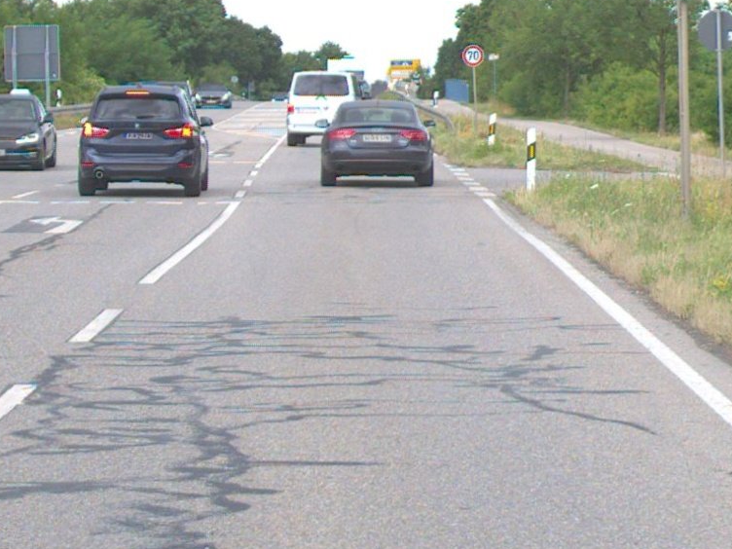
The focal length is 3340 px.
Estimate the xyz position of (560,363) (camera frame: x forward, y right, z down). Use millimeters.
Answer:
(18334, 1065, 485)

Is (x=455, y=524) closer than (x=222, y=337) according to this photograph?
Yes

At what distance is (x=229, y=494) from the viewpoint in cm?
1251

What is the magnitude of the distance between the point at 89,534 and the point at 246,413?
441 cm

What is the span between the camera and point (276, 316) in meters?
22.4

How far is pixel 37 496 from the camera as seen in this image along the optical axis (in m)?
12.6

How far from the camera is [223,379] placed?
57.8 feet

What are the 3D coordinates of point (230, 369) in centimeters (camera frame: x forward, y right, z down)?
(1813, -74, 51)

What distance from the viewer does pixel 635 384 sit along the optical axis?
17.2m

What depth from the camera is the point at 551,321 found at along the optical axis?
21624 millimetres

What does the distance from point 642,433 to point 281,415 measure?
6.03 ft

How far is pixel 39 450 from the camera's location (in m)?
14.1

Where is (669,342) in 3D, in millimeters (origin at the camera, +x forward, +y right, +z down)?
(19809, 1801, 402)

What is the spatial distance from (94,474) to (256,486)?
797mm

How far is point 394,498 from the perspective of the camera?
12.4m

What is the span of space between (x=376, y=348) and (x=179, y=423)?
4.41 meters

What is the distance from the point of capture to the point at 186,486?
12.8 meters

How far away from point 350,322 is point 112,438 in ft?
23.5

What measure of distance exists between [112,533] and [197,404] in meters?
4.72
